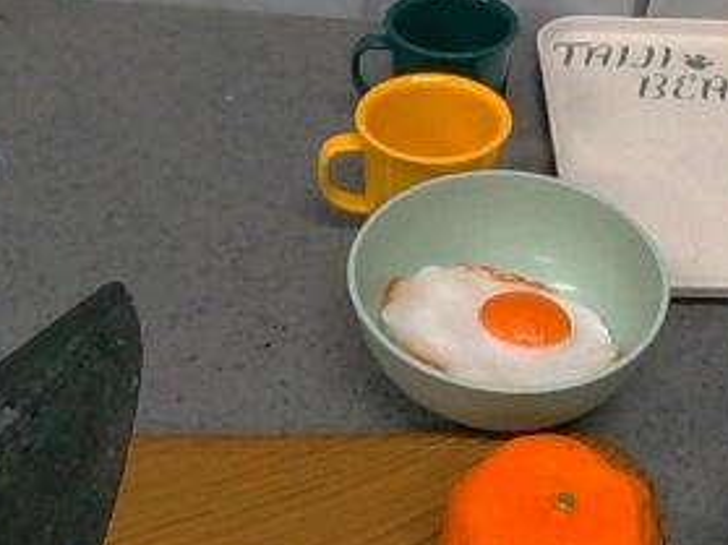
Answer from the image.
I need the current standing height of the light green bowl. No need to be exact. I'd say 6 centimetres.
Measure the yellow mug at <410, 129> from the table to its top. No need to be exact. It's 7 centimetres tall.
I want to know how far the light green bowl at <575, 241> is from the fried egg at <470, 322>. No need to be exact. About 7 centimetres.
